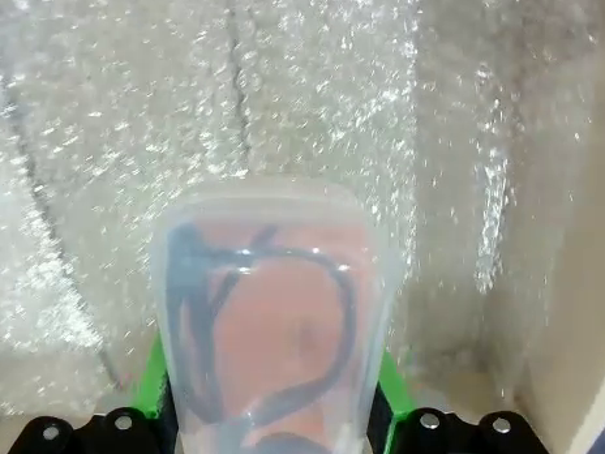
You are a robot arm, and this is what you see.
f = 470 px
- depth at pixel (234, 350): 11.3 cm.
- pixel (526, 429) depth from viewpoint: 9.3 cm.
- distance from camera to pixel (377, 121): 18.2 cm.
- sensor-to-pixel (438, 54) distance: 17.0 cm.
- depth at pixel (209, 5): 15.1 cm.
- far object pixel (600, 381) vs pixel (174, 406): Pixel (600, 381).
